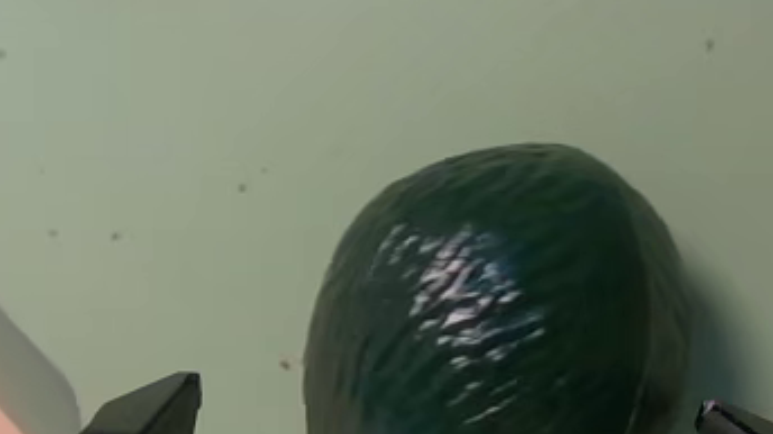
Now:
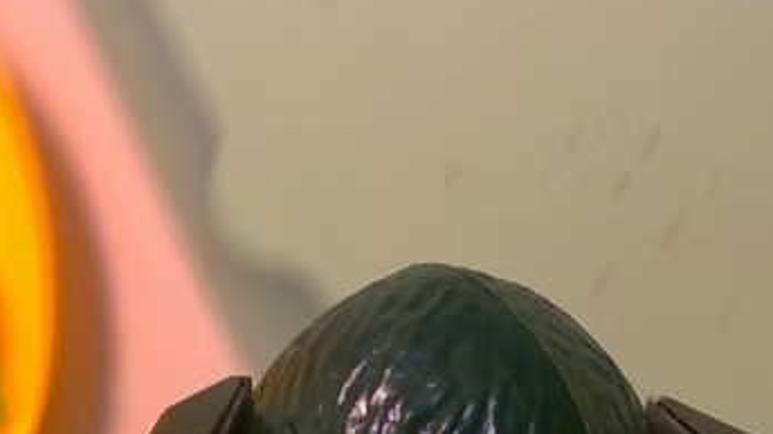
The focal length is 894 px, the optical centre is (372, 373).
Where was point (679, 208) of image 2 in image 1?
hidden
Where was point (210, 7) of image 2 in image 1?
[32, 271]
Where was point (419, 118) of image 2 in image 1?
[243, 319]
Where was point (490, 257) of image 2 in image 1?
hidden
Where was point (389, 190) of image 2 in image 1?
[241, 394]
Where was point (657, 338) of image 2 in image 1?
out of view
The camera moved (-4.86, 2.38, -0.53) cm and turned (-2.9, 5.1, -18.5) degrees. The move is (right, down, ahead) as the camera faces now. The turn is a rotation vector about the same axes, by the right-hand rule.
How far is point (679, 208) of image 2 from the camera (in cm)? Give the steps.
Same point in image 1: hidden, so can't triangulate
Estimated depth ≈ 17.8 cm
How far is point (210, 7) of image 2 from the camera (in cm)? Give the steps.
Same point in image 1: (32, 271)
Lens distortion: small
Without the rotation = (32, 271) rotated by (2.9, -5.1, 18.5) degrees = (-5, 100)
Shift in x = -5 - 210 = -215 px
Pixels from centre = -5 - 372 = -377 px
Depth = (focal length · move right - pixels from centre · move ahead) / shift = (894 · (-4.86) - (-377) · (-0.53)) / (-215) = (-4344.84 - 199.81) / (-215) = -4544.65 / (-215) = 21.1 cm
